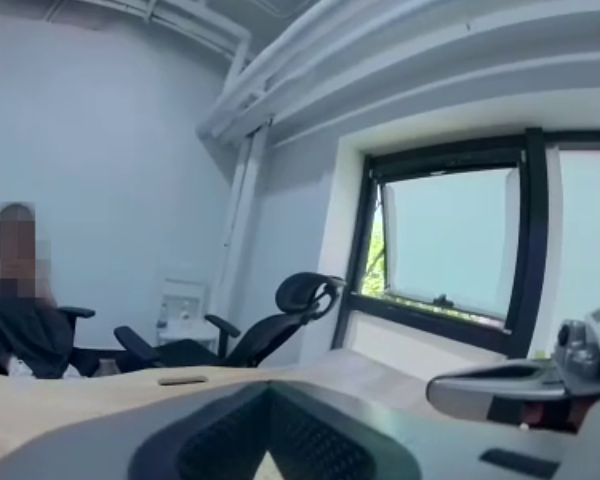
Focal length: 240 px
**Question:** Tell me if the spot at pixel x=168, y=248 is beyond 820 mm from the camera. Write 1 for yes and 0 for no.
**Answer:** 1

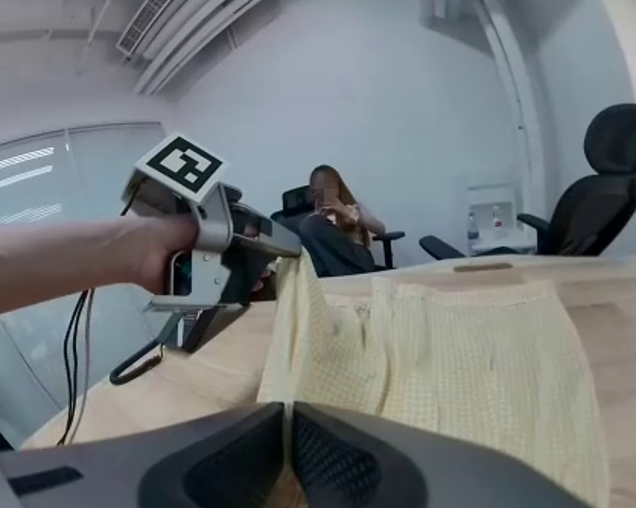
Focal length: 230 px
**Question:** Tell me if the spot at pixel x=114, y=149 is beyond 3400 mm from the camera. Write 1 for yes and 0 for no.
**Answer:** 0

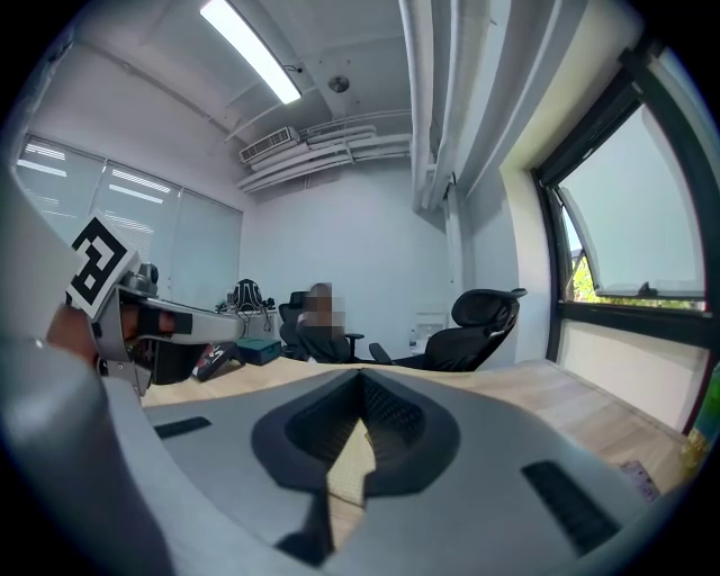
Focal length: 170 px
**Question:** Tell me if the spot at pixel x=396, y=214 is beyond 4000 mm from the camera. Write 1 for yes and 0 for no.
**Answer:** 0

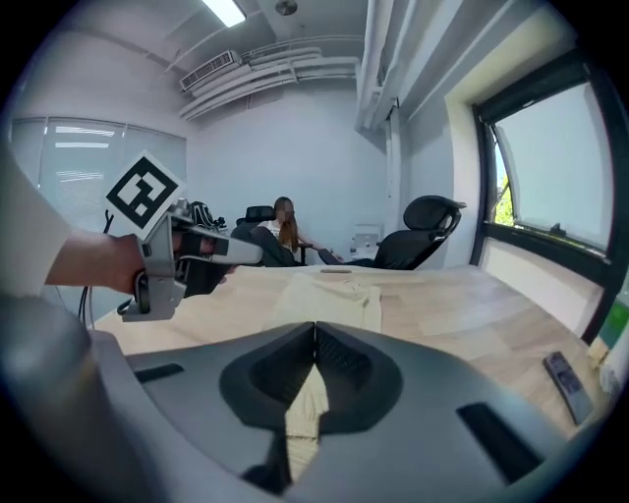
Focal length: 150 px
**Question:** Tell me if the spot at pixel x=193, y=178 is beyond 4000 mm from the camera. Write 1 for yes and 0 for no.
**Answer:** 0

